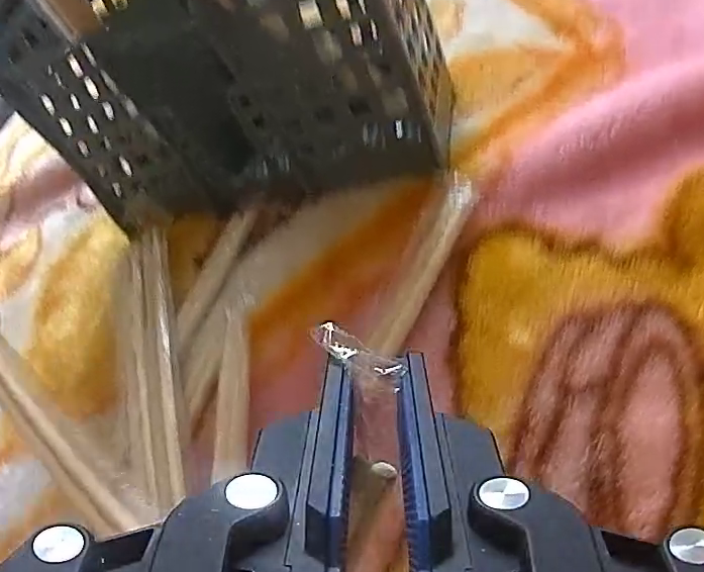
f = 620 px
Of the point at [521, 217] and the point at [442, 520], the more remote from the camera is the point at [521, 217].
Of the dark green slotted utensil basket seen at [280, 61] and the point at [694, 372], the more remote from the camera is the dark green slotted utensil basket seen at [280, 61].
Of the point at [561, 503] and the point at [612, 80], the more remote from the camera is the point at [612, 80].
The distance separating the dark green slotted utensil basket seen at [280, 61] and the point at [217, 356] is roughly 11.0 centimetres.
The scene depth at the point at [217, 356] is 22.8 centimetres.
The point at [583, 198] appears at a camera distance of 20.7 centimetres.
In the real scene, the point at [694, 372] and the point at [521, 217] are separated by 8.5 centimetres, point to point.
